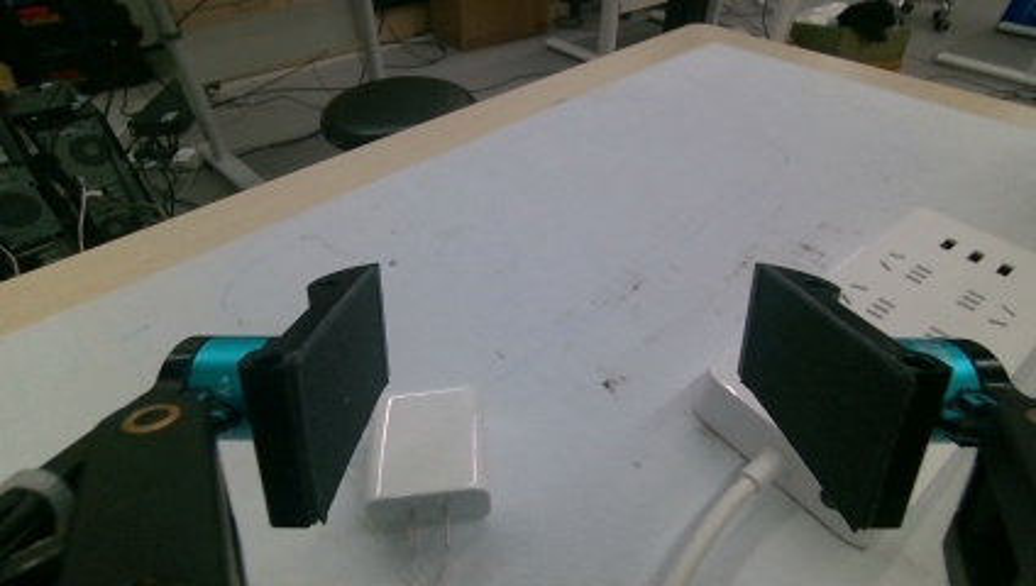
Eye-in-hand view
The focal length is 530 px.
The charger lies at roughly twenty-one centimetres from the camera.
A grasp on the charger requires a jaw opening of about four centimetres.
